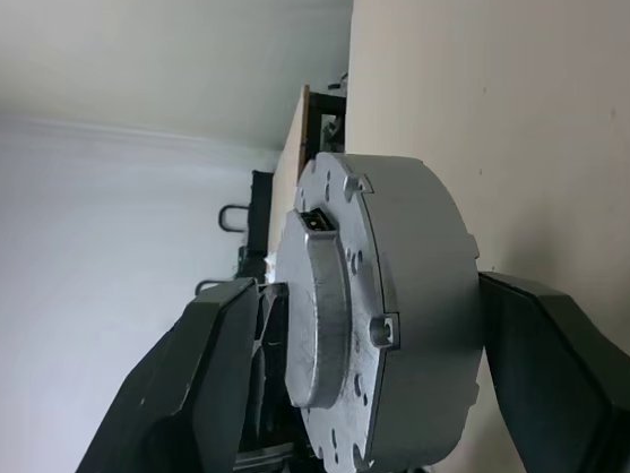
What's the range from the camera to the spot at pixel (x=451, y=401)? In centimeters, please. Answer in a sentence.
It's about 9.2 cm away.
What's the range from the camera to the housing near (x=411, y=309)? In centimeters, please. Answer in a sentence.
It's about 8.8 cm away.
What's the range from the camera to the spot at pixel (x=484, y=292)? In centimeters, please. Answer in a sentence.
It's about 9.4 cm away.
What's the range from the camera to the spot at pixel (x=397, y=404)? In centimeters, please. Answer in a sentence.
It's about 8.9 cm away.
What's the range from the camera to the spot at pixel (x=339, y=435)? In centimeters, please. Answer in a sentence.
It's about 10.8 cm away.
What's the range from the camera to the spot at pixel (x=456, y=213)? In centimeters, please. Answer in a sentence.
It's about 10.1 cm away.
Depth of the spot at pixel (x=315, y=238) from the viewer? In centimeters, please. Tell me briefly.
Somewhere near 10.6 cm.
Quick one: depth of the spot at pixel (x=244, y=359)? In centimeters, please. Answer in a sentence.
It's roughly 9.0 cm from the lens.
